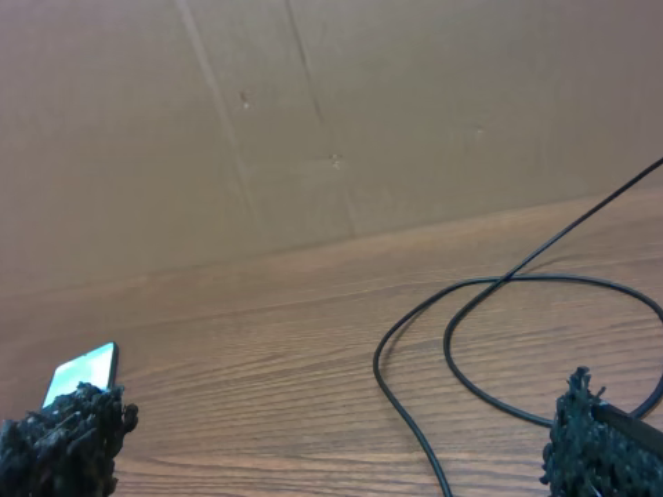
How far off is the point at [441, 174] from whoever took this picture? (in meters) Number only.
0.596
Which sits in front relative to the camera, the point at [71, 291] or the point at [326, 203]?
point at [326, 203]
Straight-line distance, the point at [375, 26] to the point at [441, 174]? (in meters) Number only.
0.202
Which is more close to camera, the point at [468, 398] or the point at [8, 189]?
point at [468, 398]
